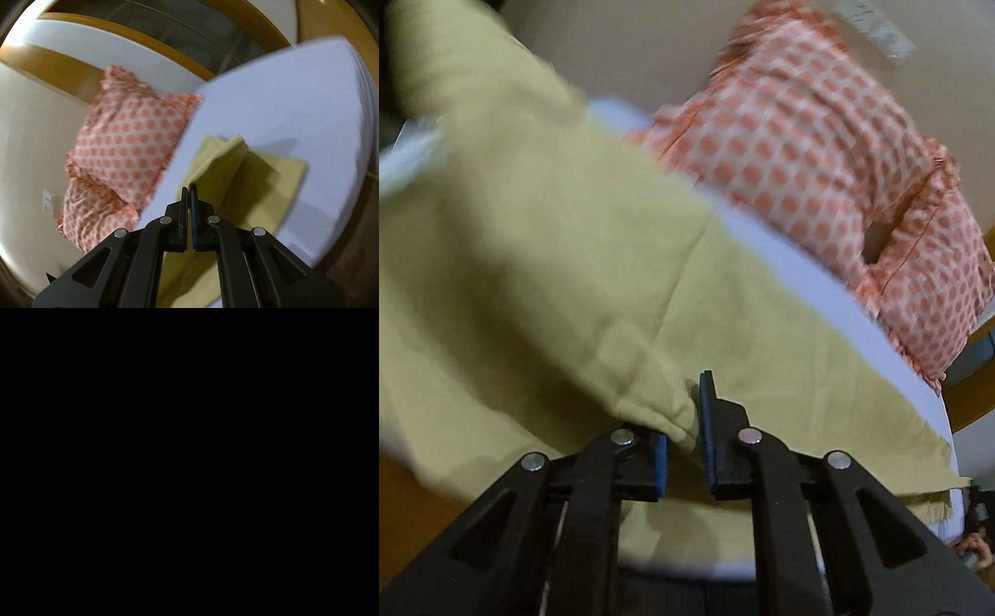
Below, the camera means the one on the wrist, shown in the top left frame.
> What's the depth of the spot at pixel x=67, y=131 in this frame (centimeters)? Digits only.
48
> Which has more distance from the camera: the spot at pixel x=258, y=45 or the pants seen at x=260, y=180?
spot at pixel x=258, y=45
> I need to know which of the spot at pixel x=226, y=103 and the sheet seen at x=296, y=99 is farther from the camera.
spot at pixel x=226, y=103
> Pick the nearer of the spot at pixel x=194, y=118 and the spot at pixel x=231, y=53.
spot at pixel x=194, y=118
> How far is the pants seen at x=260, y=180 away from the spot at pixel x=90, y=248 (centimeters)? Digits only.
75
> the camera and the spot at pixel x=90, y=248 more than 80 centimetres apart? (Y/N)
N
